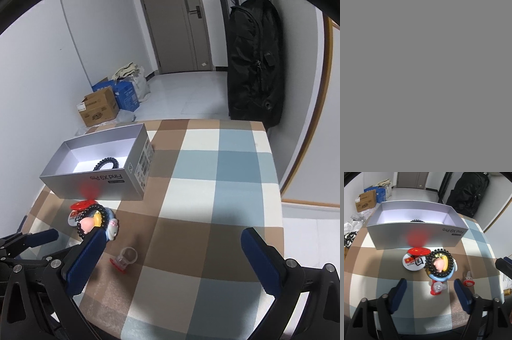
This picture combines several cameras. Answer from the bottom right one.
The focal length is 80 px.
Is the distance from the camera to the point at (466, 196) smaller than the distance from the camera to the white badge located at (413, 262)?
No
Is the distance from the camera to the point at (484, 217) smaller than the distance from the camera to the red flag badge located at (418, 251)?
No
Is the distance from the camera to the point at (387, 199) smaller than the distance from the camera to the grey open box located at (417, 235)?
No
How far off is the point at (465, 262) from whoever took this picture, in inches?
It's roughly 6.8 in from the lens.
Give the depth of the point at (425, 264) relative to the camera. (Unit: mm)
145 mm.
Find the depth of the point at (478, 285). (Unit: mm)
The point at (478, 285) sits about 147 mm away.
